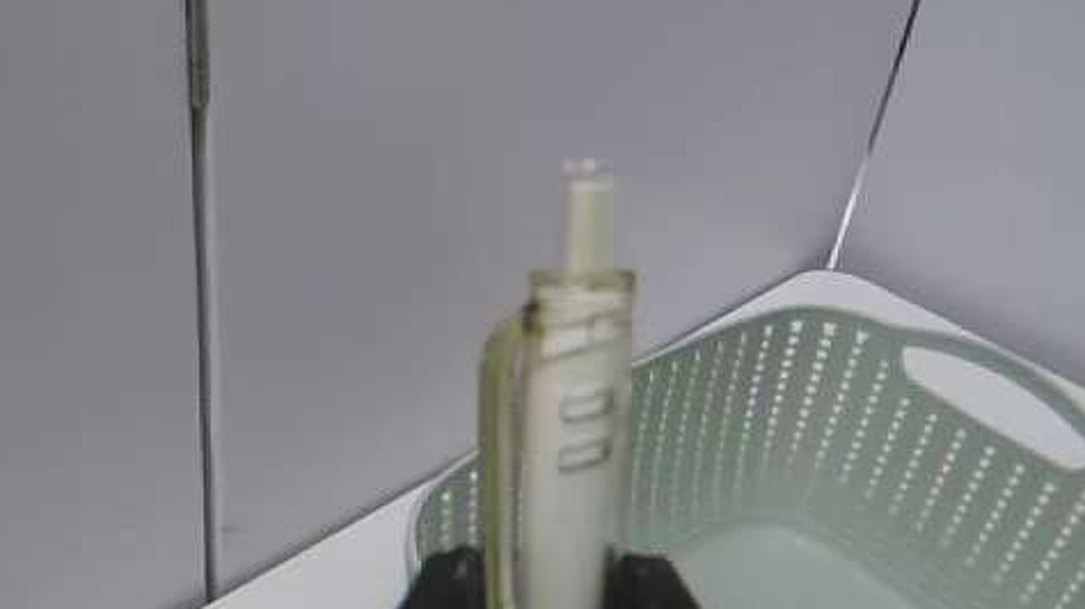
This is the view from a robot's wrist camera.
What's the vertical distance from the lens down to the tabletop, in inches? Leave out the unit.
12
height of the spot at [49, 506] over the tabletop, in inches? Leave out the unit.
3
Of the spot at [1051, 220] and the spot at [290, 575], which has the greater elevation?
spot at [1051, 220]
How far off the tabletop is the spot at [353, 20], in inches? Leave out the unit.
7
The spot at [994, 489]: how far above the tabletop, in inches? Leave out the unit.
2
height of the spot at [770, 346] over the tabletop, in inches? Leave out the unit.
3
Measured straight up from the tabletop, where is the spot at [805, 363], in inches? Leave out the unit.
3
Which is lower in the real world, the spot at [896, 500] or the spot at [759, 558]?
spot at [759, 558]
